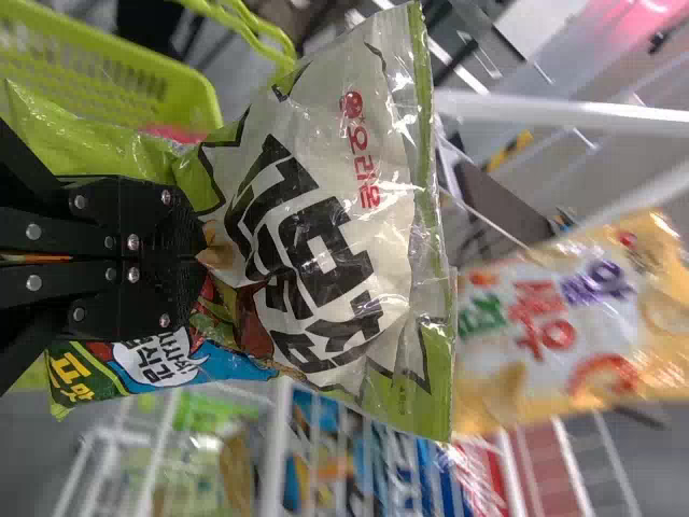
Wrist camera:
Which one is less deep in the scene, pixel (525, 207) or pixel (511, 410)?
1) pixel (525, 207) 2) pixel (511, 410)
2)
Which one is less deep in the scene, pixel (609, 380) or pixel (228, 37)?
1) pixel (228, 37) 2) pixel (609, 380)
2)
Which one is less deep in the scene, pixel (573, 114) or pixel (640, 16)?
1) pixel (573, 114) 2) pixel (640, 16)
1)
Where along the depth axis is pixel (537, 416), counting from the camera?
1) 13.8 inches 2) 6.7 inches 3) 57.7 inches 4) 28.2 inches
1)
